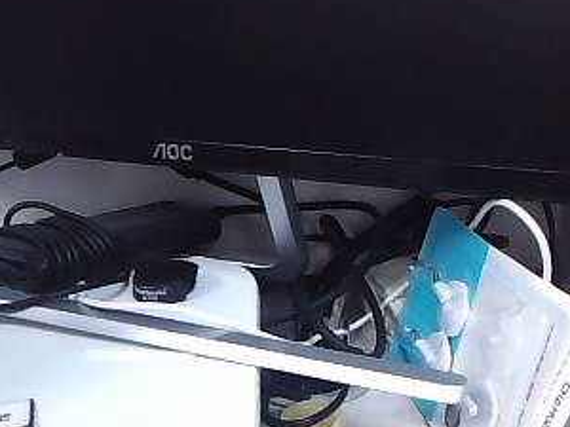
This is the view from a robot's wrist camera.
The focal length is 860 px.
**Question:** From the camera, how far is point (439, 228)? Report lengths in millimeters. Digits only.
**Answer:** 486

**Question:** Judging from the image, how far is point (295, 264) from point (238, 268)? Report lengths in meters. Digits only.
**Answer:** 0.035

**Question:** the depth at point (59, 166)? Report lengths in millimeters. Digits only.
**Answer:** 616

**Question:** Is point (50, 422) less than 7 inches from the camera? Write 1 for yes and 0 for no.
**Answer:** 0

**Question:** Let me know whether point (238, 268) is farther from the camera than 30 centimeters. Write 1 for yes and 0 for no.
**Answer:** 1

